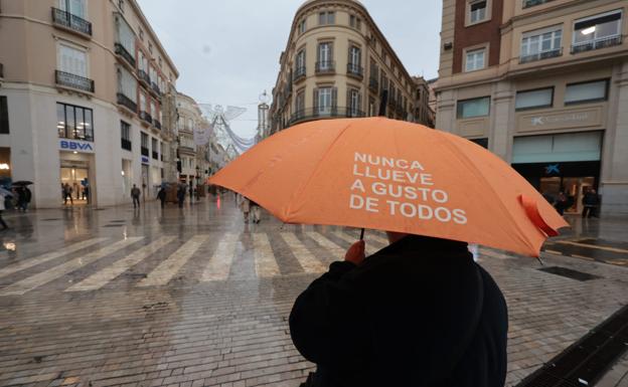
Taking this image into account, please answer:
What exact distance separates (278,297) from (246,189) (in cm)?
340

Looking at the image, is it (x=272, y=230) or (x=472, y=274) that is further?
(x=272, y=230)

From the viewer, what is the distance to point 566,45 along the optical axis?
53.7 ft

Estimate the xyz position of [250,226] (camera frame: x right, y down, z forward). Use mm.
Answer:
(-2662, 1384, 11477)

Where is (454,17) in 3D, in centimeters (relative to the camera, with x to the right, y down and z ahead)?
(1007, -1263, 1975)

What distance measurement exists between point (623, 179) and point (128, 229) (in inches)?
980

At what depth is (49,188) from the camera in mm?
17844

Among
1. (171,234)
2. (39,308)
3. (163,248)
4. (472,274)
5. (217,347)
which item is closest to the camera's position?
(472,274)

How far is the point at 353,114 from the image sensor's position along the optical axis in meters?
25.4

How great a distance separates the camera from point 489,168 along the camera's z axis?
1.43 meters

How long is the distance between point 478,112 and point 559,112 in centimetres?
431

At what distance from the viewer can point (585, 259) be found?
6.95m

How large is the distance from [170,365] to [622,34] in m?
24.6

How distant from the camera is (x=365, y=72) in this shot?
2675cm

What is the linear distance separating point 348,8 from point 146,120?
21984 millimetres

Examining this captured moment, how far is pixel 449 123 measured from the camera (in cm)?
2027

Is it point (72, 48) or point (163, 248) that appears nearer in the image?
point (163, 248)

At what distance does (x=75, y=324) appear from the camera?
11.3 ft

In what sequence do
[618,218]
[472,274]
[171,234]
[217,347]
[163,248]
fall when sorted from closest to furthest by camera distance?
[472,274], [217,347], [163,248], [171,234], [618,218]

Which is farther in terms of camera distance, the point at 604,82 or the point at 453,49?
the point at 453,49

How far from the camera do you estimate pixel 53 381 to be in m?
2.51

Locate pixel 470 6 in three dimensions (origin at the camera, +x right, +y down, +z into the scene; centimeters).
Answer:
(1095, -1310, 1928)

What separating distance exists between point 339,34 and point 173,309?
2620 cm
